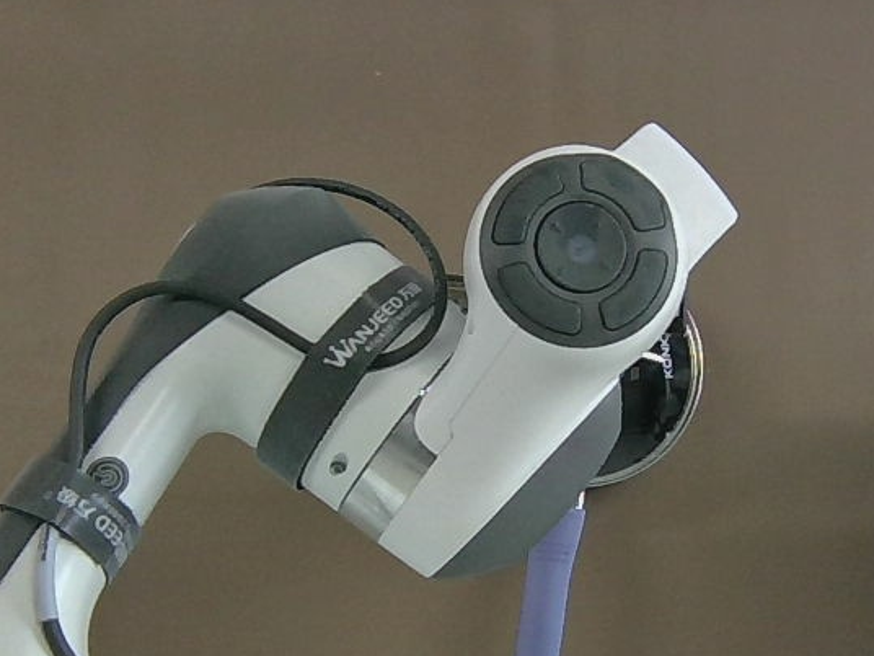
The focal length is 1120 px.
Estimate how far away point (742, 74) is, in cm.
92.4
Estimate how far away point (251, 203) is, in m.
0.431
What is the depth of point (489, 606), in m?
0.858
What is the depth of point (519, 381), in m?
0.398
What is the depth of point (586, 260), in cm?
38.7
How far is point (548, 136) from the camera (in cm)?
91.8
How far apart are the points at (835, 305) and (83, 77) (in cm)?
64.0
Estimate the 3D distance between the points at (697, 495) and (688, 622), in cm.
9.8
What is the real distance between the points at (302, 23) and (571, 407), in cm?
63.7
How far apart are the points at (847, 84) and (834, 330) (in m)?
0.210
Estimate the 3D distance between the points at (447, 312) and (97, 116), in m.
0.598
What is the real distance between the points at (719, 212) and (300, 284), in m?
0.219
